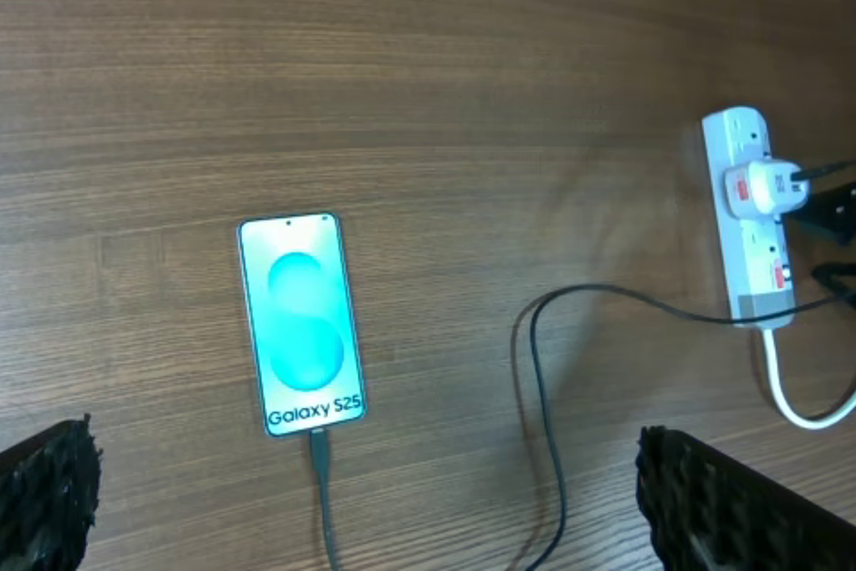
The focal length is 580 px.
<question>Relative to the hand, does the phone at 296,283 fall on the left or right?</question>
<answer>left</answer>
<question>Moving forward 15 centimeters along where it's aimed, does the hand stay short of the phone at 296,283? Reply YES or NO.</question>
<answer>YES</answer>
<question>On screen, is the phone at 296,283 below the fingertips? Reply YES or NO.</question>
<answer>NO</answer>
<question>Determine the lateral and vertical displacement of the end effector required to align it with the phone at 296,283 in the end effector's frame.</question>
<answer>5.7 centimeters to the left and 12.4 centimeters down</answer>
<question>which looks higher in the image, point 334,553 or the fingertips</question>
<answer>the fingertips</answer>
